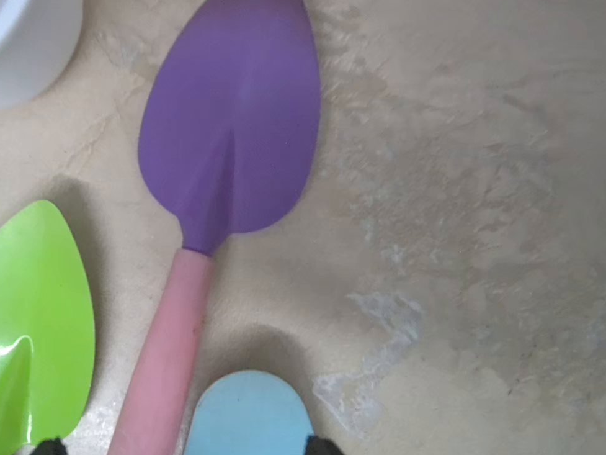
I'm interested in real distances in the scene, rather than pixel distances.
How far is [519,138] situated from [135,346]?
0.605 feet

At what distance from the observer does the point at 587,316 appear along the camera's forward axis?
21.2cm

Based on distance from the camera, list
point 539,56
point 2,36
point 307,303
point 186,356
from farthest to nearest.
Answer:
point 539,56 > point 307,303 > point 186,356 > point 2,36

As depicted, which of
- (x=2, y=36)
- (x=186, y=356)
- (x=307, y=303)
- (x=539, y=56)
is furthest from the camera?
(x=539, y=56)

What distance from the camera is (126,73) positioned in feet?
0.578

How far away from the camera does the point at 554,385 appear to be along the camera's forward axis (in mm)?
209

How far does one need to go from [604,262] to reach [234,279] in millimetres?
151

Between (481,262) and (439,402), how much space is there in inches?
2.27

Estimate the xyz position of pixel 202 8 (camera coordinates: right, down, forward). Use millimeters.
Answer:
(-42, -85, 171)

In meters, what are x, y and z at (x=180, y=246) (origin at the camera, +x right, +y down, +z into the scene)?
(-0.055, 0.008, 0.181)

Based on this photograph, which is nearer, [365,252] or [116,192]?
[116,192]

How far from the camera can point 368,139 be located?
19.7 centimetres

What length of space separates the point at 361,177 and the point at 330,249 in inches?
1.25

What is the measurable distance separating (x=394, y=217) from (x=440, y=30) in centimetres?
7.7

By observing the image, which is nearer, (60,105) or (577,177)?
(60,105)

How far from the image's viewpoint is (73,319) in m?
0.162

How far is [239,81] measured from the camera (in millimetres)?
177

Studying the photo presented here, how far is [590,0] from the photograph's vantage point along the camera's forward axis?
216 millimetres

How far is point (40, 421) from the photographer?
164 mm

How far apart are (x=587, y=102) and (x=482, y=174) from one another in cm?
5.0

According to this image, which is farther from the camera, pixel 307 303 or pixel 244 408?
pixel 307 303

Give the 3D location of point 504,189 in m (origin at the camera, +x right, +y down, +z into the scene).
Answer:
(0.079, -0.015, 0.207)

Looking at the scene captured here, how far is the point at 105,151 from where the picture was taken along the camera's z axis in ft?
0.572
